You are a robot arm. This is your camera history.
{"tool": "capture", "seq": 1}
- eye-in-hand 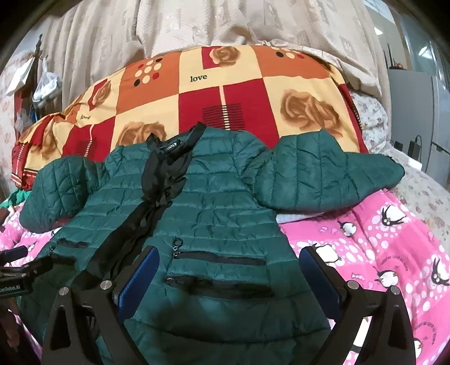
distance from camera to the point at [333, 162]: 28.2 cm
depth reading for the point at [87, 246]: 20.1 cm
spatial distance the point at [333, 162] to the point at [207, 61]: 50.6 cm
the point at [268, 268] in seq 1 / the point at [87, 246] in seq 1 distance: 26.8 cm
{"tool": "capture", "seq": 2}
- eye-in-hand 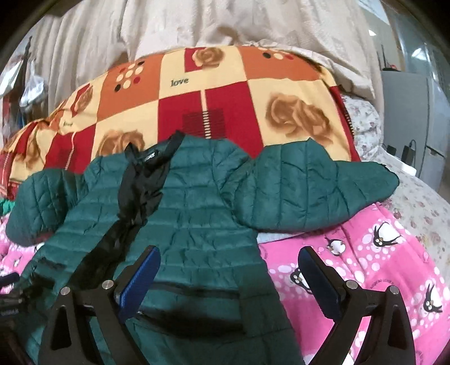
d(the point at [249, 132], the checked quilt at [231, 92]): 13.7 cm
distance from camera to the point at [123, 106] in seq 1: 48.2 cm
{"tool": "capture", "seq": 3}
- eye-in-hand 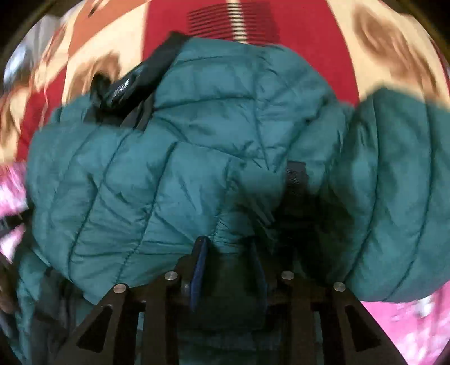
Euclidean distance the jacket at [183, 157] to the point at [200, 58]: 11.0 cm
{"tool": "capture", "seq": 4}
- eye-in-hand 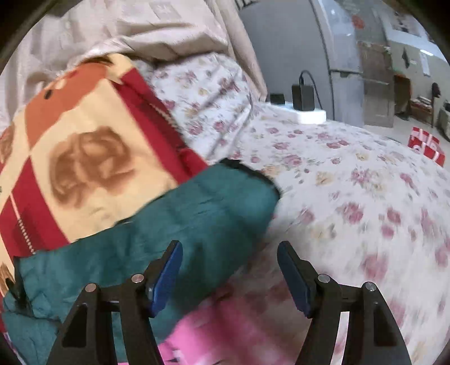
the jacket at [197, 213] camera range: 21.4 cm
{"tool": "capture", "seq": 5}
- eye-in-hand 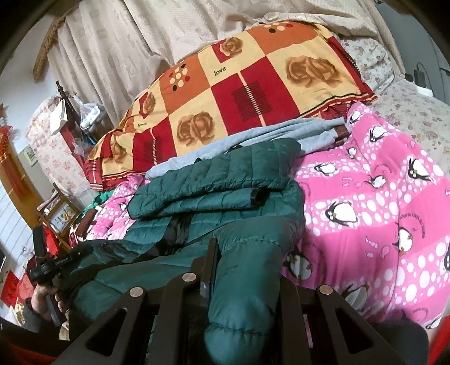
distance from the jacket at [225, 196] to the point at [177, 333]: 26.1 cm
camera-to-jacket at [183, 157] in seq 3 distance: 12.6 cm
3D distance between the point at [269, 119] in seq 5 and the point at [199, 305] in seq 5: 59.7 cm
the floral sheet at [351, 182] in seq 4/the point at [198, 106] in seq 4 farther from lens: the point at [198, 106] in seq 4
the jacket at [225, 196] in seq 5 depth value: 30.1 cm
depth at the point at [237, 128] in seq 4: 42.9 cm
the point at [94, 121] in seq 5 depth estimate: 100.4 cm
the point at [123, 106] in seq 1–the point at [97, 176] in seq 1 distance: 29.6 cm
